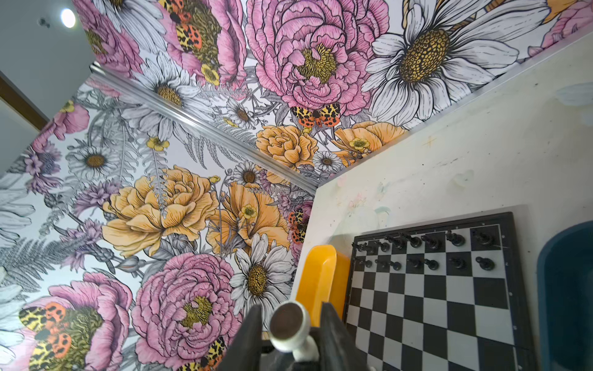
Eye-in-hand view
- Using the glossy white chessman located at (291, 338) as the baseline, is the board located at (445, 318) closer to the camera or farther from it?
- farther
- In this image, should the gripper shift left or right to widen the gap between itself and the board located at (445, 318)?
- left
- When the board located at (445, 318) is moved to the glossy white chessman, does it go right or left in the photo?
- left
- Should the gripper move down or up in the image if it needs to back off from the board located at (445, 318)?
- up
